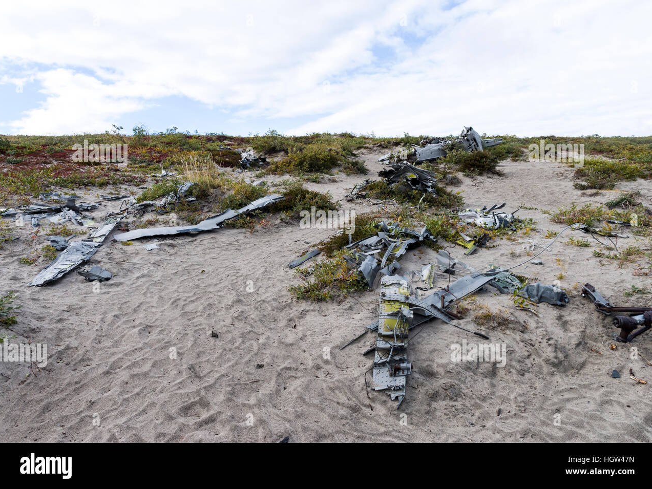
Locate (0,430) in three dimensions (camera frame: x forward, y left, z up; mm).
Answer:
(3267, 3367, -1922)

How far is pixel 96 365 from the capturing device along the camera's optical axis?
13.8ft

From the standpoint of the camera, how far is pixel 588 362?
3.83m

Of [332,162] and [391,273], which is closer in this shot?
[391,273]

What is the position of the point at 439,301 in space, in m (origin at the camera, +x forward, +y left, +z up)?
(4.92, -1.78, -0.89)

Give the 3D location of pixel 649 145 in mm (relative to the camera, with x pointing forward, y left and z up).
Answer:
(21185, -21908, 6723)

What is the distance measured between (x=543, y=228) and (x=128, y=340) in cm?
956

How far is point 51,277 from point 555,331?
855 cm

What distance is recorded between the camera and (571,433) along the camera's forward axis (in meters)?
3.06

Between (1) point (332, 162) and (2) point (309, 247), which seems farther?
(1) point (332, 162)

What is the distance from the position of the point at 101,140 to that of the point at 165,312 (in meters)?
22.0

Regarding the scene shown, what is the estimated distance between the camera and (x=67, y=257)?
6837 millimetres

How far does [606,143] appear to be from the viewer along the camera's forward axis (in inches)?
874

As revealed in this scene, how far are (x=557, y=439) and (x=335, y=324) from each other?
2.95 meters

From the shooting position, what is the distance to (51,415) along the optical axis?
11.4 ft

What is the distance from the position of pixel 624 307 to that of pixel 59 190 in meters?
16.1

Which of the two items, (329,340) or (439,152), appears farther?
(439,152)

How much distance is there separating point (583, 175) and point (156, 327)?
1591 cm

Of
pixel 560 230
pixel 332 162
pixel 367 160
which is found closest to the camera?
pixel 560 230

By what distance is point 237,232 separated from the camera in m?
9.38

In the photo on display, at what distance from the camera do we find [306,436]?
128 inches

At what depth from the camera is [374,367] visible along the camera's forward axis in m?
3.89
